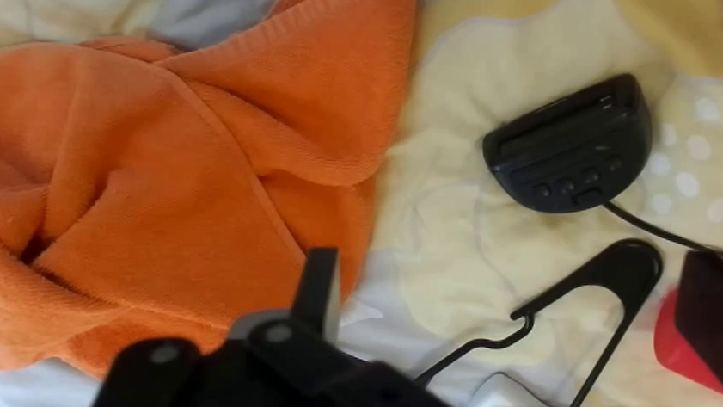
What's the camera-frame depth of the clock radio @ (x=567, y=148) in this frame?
From the viewpoint of this photo, the clock radio @ (x=567, y=148) is 368 mm away.
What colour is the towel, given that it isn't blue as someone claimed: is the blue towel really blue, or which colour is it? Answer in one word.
Orange
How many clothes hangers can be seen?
There is one clothes hanger.
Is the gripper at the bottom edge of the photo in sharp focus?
No, the gripper looks blurry.
